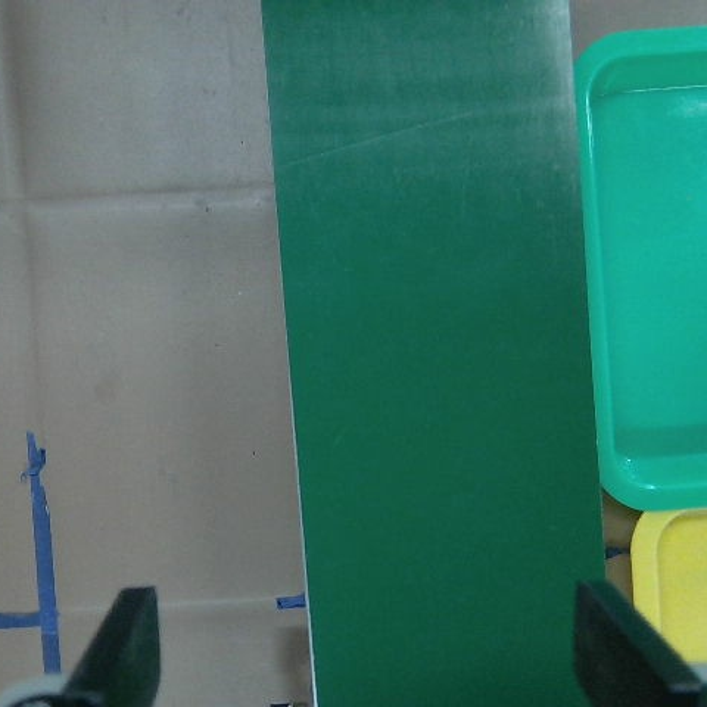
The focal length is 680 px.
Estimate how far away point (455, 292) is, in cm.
33.1
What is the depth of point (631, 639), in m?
0.120
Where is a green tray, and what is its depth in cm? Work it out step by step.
Position in the image: (678, 103)
Edges: (678, 30), (678, 507)
Size in pixels = 507 − 30 = 477 px
Real size ≈ 26.1 cm
Distance = focal length × real size / size in pixels = 680 × 26.1 / 477 = 37.2 cm
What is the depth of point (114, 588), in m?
0.411
